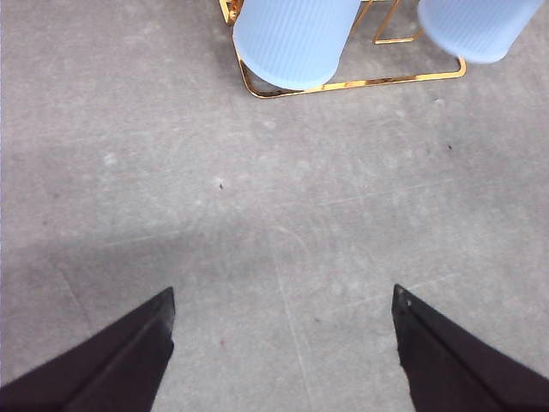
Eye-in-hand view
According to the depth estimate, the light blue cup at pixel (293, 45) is 0.262m from the camera.
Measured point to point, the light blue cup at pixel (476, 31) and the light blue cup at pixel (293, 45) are 0.148m apart.
